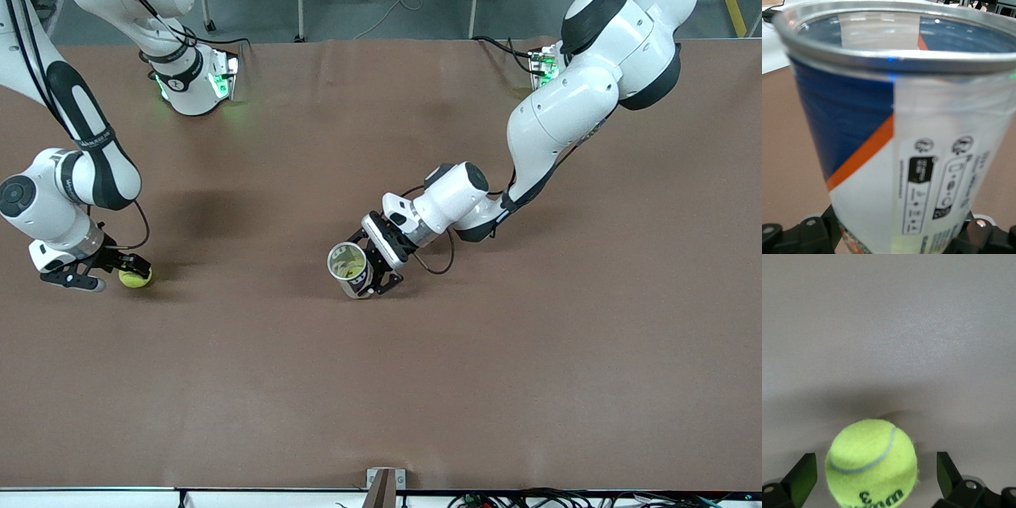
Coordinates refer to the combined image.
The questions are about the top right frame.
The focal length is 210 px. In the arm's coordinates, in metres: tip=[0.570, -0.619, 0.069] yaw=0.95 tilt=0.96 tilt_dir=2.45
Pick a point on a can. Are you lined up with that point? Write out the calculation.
Can: at (907, 132)
Spot straight below the gripper: (898, 241)
Gap right in the picture ≈ -0.001 m
Gap up in the picture ≈ -0.038 m (as if seen from straight overhead; perspective puts the point's pixel above the landing spot)
Picture right, in the arm's axes = (cos(yaw), sin(yaw)) = (cos(0.95), sin(0.95)) = (0.582, 0.813)
Picture up, in the arm's axes = (-sin(yaw), cos(yaw)) = (-0.813, 0.582)
Move = gap right × picture right + gap up × picture up = -0.001 × (0.582, 0.813) + (-0.038) × (-0.813, 0.582) = (0.030, -0.023) m
New position = tip + move = (0.570, -0.619) + (0.030, -0.023) = (0.600, -0.642) m
Distance to move = √(0.030² + (-0.023)²) = 0.038 m
Lined up (within 0.02 m)? 0.038 ≥ 0.02, so no
